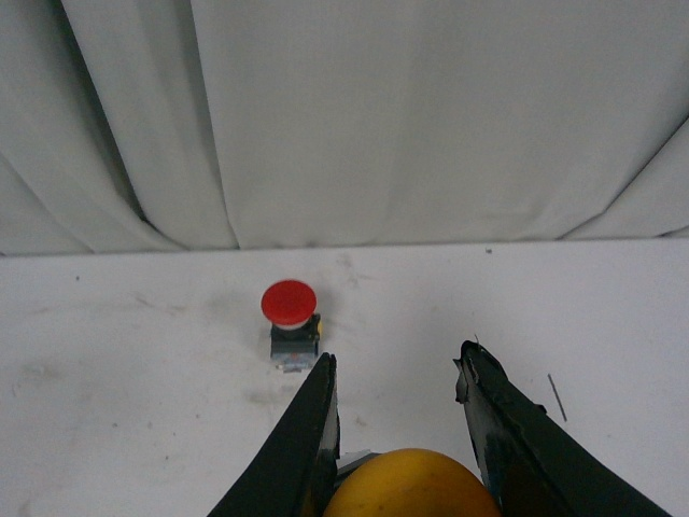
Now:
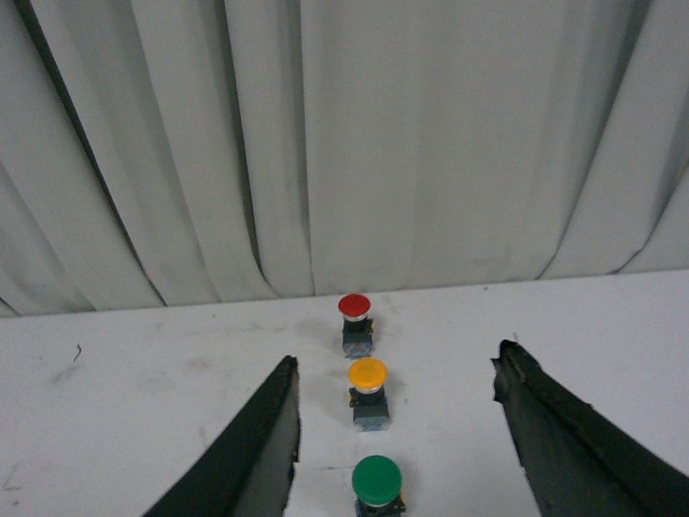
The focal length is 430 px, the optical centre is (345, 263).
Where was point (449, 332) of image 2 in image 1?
[436, 326]
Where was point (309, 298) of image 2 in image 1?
[229, 254]
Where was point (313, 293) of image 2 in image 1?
[236, 245]
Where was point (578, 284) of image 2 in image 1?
[619, 251]
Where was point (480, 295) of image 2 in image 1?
[482, 262]
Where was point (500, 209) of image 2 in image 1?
[544, 142]
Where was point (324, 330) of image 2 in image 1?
[248, 313]
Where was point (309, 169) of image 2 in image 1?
[202, 45]
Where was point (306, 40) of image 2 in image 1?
out of view
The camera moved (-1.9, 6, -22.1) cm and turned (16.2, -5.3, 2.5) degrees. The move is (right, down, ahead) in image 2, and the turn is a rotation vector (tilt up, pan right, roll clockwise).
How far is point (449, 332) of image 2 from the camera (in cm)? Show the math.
Same point in image 1: (436, 326)
Lens distortion: small
Corrected for the turn = (436, 326) rotated by (-16.2, 5.3, -2.5) degrees = (495, 457)
Shift in y = 457 - 332 = 125 px
Pixels from centre = 457 - 263 = 194 px
Depth = (focal length * move down - pixels from centre * move ahead) / shift = (430 * 6 - 194 * (-22.1)) / 125 = (2580 - (-4287.4)) / 125 = 6867.4 / 125 = 54.9 cm
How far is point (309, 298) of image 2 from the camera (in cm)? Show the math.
Same point in image 1: (229, 254)
Lens distortion: small
Corrected for the turn = (229, 254) rotated by (-16.2, 5.3, -2.5) degrees = (270, 382)
Shift in y = 382 - 298 = 84 px
Pixels from centre = 382 - 263 = 119 px
Depth = (focal length * move down - pixels from centre * move ahead) / shift = (430 * 6 - 119 * (-22.1)) / 84 = (2580 - (-2629.9)) / 84 = 5209.9 / 84 = 62.0 cm
